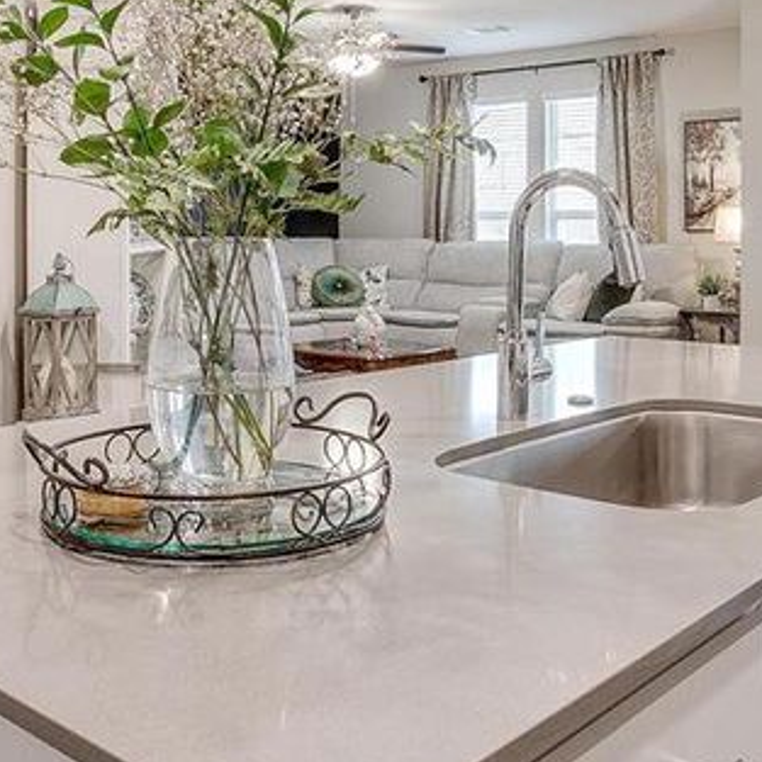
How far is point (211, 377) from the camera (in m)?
1.127
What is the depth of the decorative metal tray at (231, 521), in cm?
107.4
